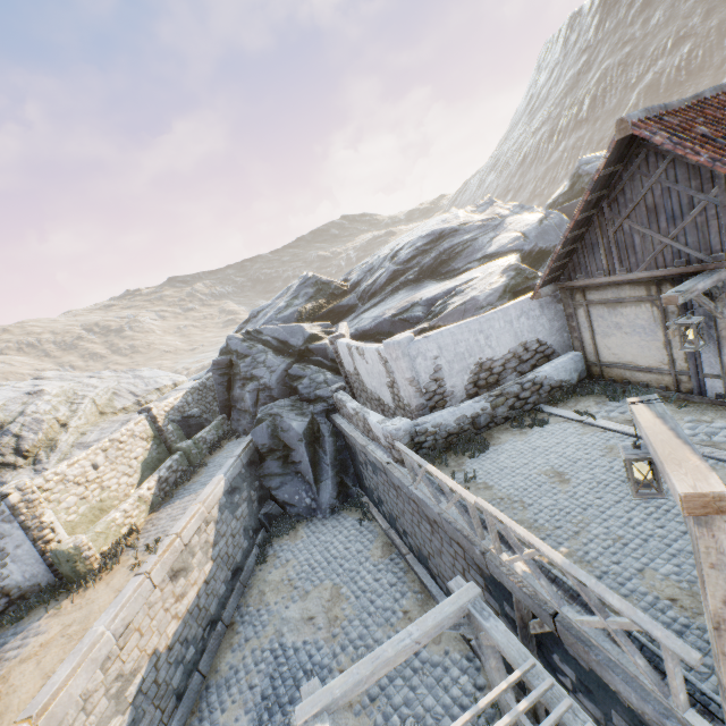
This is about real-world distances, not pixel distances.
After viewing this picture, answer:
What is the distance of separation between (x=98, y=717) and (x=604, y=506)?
10594mm

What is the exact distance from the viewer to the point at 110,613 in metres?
8.26

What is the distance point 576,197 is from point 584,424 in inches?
914

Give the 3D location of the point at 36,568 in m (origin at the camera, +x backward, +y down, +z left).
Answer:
(-10.18, 5.77, 9.15)

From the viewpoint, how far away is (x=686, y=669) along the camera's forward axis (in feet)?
12.9

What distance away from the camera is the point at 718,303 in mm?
6723

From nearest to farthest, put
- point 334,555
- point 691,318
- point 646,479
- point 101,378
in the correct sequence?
point 646,479
point 691,318
point 334,555
point 101,378

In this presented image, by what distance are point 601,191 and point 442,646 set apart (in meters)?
10.6

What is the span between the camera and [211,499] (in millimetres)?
12539

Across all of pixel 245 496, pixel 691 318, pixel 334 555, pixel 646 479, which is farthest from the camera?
pixel 245 496

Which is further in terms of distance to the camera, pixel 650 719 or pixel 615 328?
pixel 615 328

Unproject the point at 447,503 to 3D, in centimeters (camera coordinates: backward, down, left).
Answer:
(-781, 301, -182)

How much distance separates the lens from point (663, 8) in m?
72.7

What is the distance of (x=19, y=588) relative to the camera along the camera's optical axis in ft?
32.9

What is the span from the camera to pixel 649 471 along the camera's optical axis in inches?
145

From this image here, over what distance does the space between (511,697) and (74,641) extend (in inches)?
357

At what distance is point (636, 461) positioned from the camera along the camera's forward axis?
3.70 meters

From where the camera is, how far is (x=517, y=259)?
1842 centimetres

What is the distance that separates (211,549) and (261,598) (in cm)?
227

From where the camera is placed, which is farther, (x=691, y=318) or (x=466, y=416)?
(x=466, y=416)

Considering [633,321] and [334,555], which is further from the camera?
[334,555]

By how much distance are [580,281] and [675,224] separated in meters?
2.34

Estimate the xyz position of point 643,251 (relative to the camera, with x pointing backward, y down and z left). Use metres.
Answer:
(-7.54, -2.32, -5.83)
